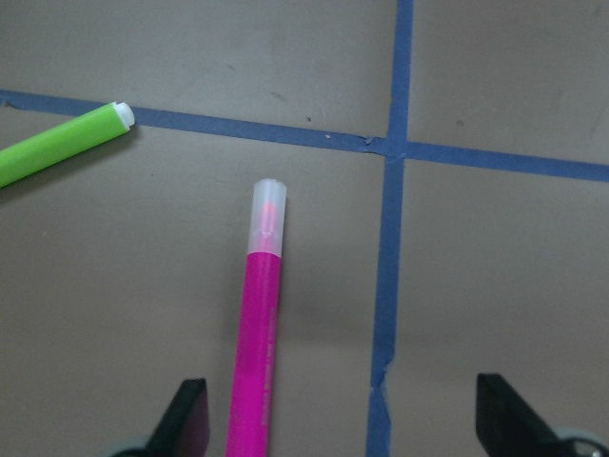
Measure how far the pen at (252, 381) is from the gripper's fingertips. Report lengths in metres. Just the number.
0.039
